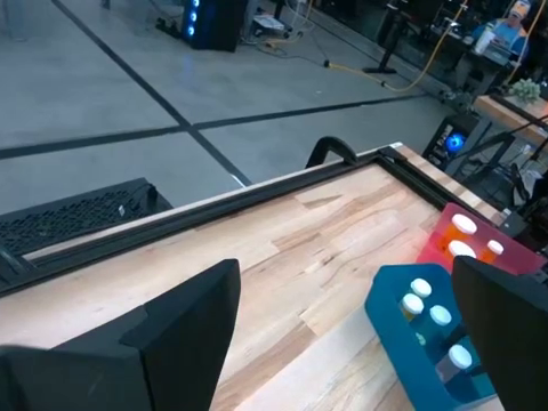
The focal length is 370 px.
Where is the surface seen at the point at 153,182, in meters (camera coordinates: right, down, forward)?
(-0.593, -0.116, 1.906)

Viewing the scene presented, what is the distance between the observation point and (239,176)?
2143 mm

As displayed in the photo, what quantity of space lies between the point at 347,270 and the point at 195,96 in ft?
8.003

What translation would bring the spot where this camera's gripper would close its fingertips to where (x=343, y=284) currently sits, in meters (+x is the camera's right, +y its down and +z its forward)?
(0.081, 0.096, 0.427)

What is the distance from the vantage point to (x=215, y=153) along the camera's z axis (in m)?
2.243

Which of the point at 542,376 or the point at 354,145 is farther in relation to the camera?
the point at 354,145

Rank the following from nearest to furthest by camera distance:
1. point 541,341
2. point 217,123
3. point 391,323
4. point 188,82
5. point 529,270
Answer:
point 541,341
point 391,323
point 529,270
point 217,123
point 188,82

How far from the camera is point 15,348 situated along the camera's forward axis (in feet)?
0.134

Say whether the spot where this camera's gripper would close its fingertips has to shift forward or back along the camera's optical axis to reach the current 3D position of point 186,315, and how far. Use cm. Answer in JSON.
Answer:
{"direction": "back", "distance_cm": 3.2}

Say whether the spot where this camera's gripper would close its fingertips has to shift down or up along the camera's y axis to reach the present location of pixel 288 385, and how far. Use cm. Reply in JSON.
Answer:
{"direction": "down", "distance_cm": 17.6}

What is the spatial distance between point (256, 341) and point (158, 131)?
202.5 cm

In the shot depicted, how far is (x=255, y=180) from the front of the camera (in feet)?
7.077

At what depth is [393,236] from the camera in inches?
25.96

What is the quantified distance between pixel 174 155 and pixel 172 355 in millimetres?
2139

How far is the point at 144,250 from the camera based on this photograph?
485mm

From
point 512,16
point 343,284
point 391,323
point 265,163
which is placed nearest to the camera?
point 391,323

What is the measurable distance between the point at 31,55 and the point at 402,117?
312.5 cm

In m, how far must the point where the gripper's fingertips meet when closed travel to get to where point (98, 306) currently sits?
0.380

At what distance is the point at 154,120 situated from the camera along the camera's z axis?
2.338 metres

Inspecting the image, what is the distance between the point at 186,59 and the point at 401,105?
2.307 meters

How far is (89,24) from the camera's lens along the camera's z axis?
313.0 centimetres

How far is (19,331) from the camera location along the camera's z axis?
14.80 inches

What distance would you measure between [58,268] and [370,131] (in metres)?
3.060

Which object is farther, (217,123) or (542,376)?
(217,123)

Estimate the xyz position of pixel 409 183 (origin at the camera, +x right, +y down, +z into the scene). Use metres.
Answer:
(0.310, -0.051, 0.822)

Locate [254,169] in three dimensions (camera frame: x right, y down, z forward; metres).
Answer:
(-0.114, -0.214, 2.235)

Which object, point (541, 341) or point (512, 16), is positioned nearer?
point (541, 341)
